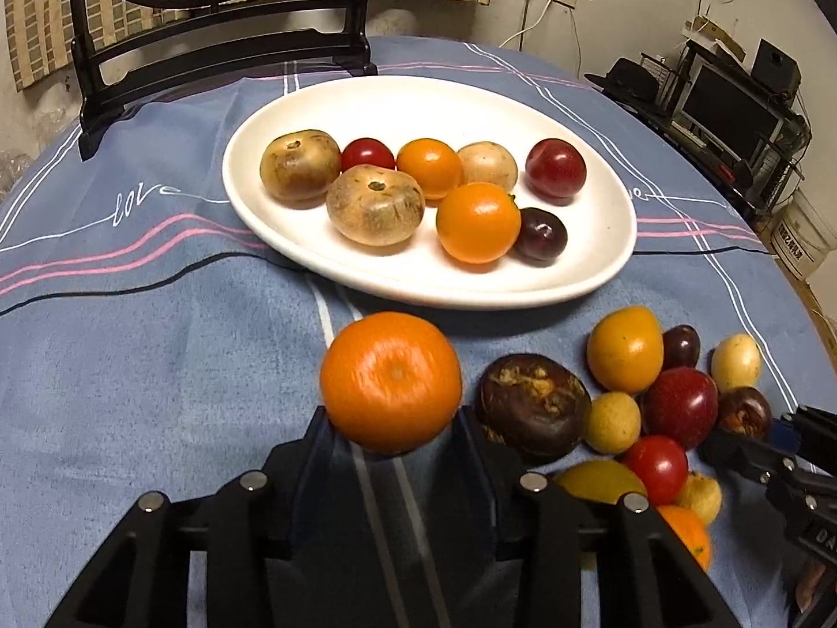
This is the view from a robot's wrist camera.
The camera is separated from the white plate by 0.254 m.
The true width of the large orange seen at (391, 386) is 0.043 m.
Measured from the camera, the blue cloth is 0.116 m away.
